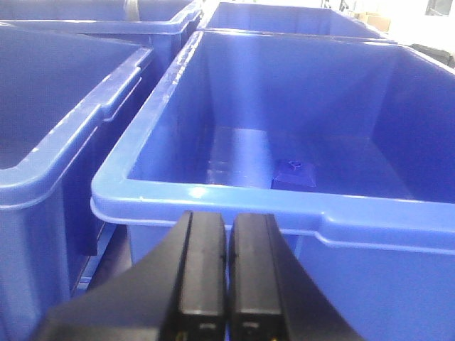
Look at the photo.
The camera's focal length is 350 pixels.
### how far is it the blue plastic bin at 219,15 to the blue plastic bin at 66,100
My estimate is 24.7 inches.

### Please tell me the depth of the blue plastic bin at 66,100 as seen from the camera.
20.0 inches, roughly.

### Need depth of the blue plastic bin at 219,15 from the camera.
It's about 39.4 inches away.

